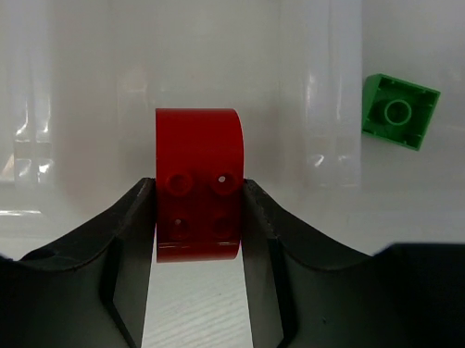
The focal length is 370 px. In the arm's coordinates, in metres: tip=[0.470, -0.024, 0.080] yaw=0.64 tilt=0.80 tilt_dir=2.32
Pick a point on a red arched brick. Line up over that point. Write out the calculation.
Red arched brick: pixel (198, 184)
Spot straight below the gripper: (196, 187)
Error right in the image ~ 0.003 m
Error up in the image ~ 0.005 m
Image right, in the arm's axes = (cos(yaw), sin(yaw)) = (cos(0.64), sin(0.64)) = (0.802, 0.597)
Image up, in the arm's axes = (-sin(yaw), cos(yaw)) = (-0.597, 0.802)
Move = error right * image right + error up * image up = 0.003 * (0.802, 0.597) + 0.005 * (-0.597, 0.802) = (-0.001, 0.006) m
New position = tip + move = (0.470, -0.024) + (-0.001, 0.006) = (0.469, -0.018) m
Distance to move = sqrt((-0.001)**2 + 0.006**2) = 0.006 m
Already lined up (within 0.02 m)? 0.006 < 0.02, so yes
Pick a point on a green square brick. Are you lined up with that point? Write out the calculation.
Green square brick: pixel (400, 110)
Spot straight below the gripper: (196, 187)
Error right in the image ~ 0.102 m
Error up in the image ~ 0.031 m
Image right, in the arm's axes = (cos(yaw), sin(yaw)) = (cos(0.64), sin(0.64)) = (0.802, 0.597)
Image up, in the arm's axes = (-sin(yaw), cos(yaw)) = (-0.597, 0.802)
Move = error right * image right + error up * image up = 0.102 * (0.802, 0.597) + 0.031 * (-0.597, 0.802) = (0.063, 0.086) m
New position = tip + move = (0.470, -0.024) + (0.063, 0.086) = (0.533, 0.062) m
Distance to move = sqrt(0.063**2 + 0.086**2) = 0.107 m
Lined up (within 0.02 m)? 0.107 >= 0.02, so no
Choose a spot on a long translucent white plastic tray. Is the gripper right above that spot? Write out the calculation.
Long translucent white plastic tray: pixel (89, 55)
Spot straight below the gripper: (196, 187)
Error right in the image ~ -0.060 m
Error up in the image ~ 0.061 m
Image right, in the arm's axes = (cos(yaw), sin(yaw)) = (cos(0.64), sin(0.64)) = (0.802, 0.597)
Image up, in the arm's axes = (-sin(yaw), cos(yaw)) = (-0.597, 0.802)
Move = error right * image right + error up * image up = -0.060 * (0.802, 0.597) + 0.061 * (-0.597, 0.802) = (-0.085, 0.013) m
New position = tip + move = (0.470, -0.024) + (-0.085, 0.013) = (0.385, -0.011) m
Distance to move = sqrt((-0.085)**2 + 0.013**2) = 0.086 m
Lined up (within 0.02 m)? 0.086 >= 0.02, so no
